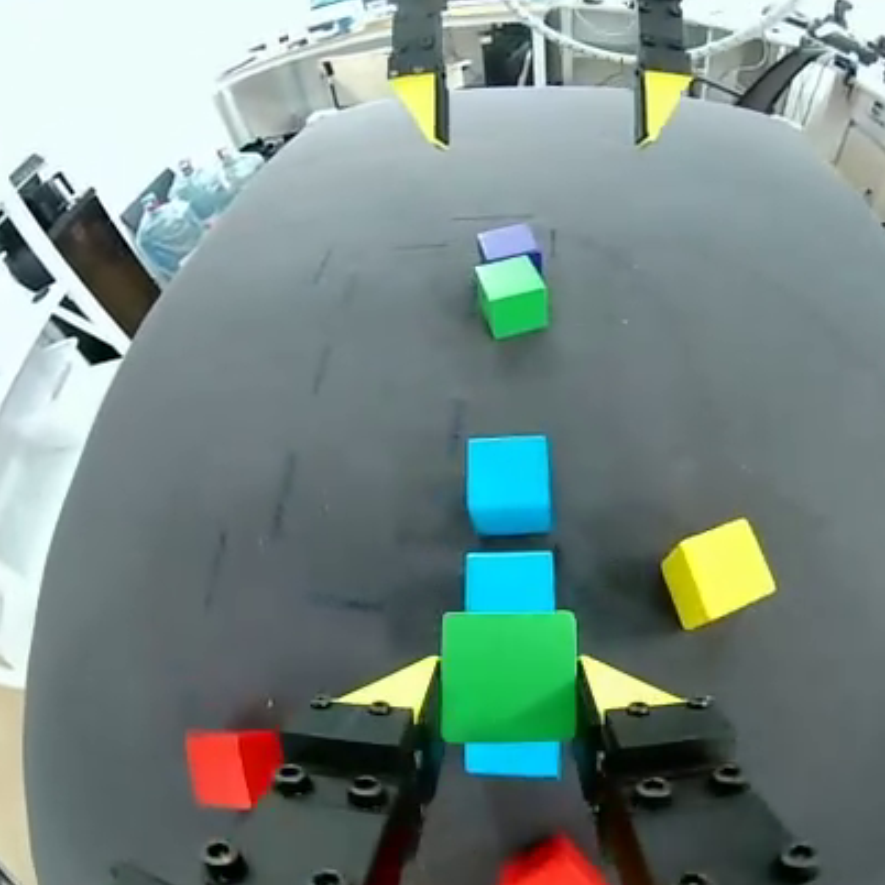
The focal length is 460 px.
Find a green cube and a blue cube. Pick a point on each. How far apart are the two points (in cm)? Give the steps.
Green cube: at (509, 663), depth ≈ 9.7 cm
Blue cube: at (509, 467), depth ≈ 17.6 cm
Difference across the image ≈ 4.6 cm
Depth difference = 17.6 − 9.7 = 7.9 cm
Total distance = √(difference across the image² + depth difference²) = √(4.6² + 7.9²) = 9.1 cm
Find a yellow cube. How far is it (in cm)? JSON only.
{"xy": [714, 571], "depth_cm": 15.1}
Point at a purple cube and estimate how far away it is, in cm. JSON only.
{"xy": [514, 241], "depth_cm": 23.4}
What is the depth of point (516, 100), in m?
0.417
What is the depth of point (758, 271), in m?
0.259
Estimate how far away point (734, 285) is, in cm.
25.3
